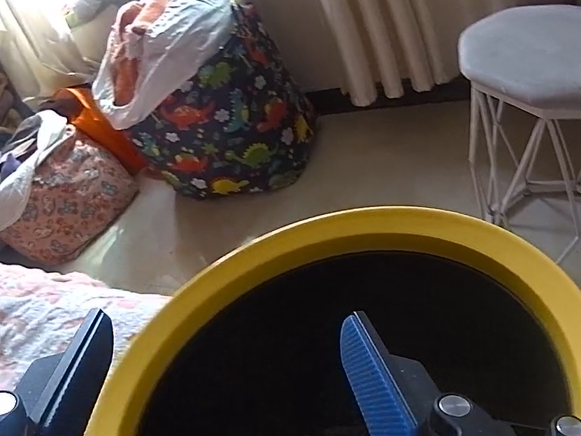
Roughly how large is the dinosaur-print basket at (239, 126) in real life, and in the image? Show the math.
Real size: about 49.1 cm
Opposite edges: (179, 192), (285, 69)
Size in pixels = sqrt((285 - 179)^2 + (192 - 69)^2) = 162 px
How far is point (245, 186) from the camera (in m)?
1.222
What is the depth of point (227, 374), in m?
0.277
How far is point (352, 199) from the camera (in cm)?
107.4
